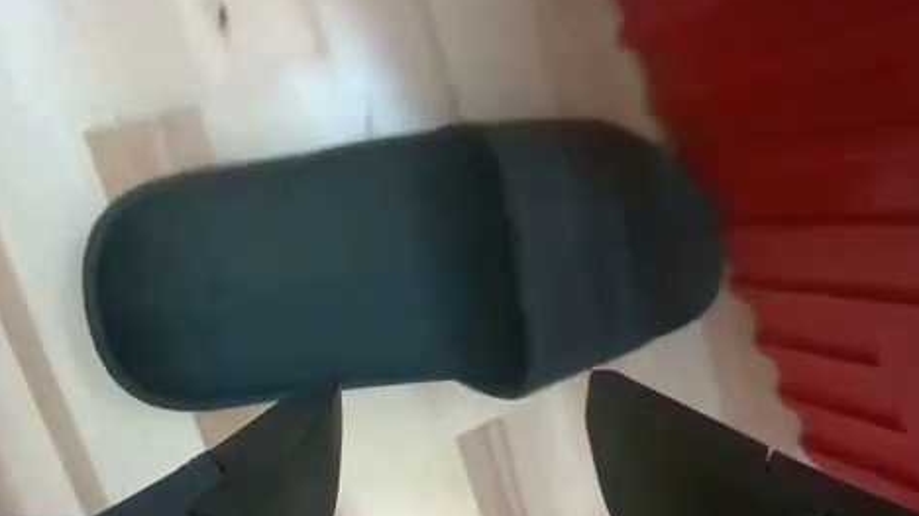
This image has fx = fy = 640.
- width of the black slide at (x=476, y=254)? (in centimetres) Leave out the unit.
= 7.5
